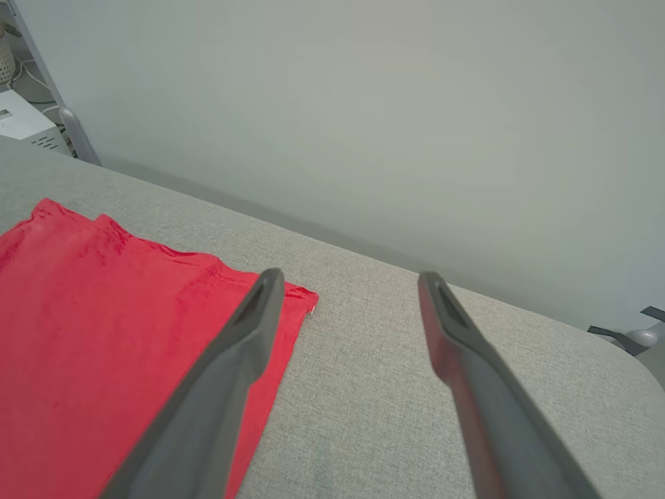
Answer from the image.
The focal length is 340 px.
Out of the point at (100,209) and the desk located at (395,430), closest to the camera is the desk located at (395,430).
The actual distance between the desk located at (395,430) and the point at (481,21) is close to 38.0 cm.
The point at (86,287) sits 31.4 cm from the camera.
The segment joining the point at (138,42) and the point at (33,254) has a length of 36.4 cm.
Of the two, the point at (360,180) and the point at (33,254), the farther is the point at (360,180).
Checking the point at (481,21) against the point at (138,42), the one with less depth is the point at (481,21).
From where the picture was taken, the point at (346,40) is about 38.4 cm away.
